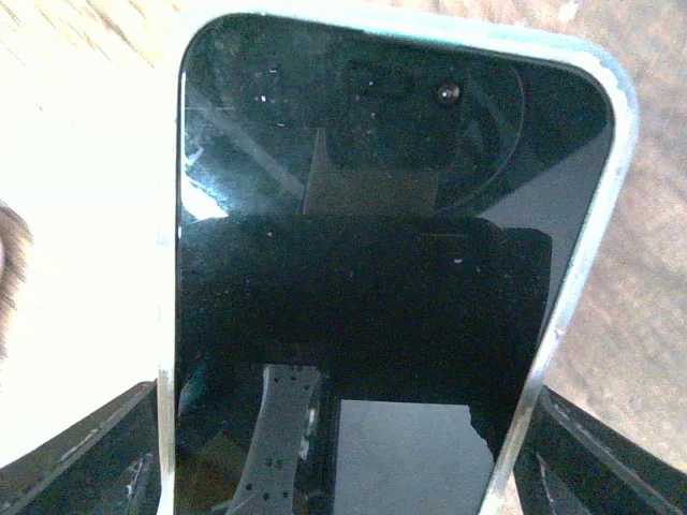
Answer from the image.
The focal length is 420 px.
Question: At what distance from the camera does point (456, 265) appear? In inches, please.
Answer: About 2.9 in.

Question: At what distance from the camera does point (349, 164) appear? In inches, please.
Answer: About 2.7 in.

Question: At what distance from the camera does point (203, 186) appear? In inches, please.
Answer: About 2.8 in.

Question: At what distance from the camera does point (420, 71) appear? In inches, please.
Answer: About 2.5 in.

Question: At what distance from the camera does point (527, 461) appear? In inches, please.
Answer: About 3.6 in.

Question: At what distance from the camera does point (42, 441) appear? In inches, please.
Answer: About 5.7 in.

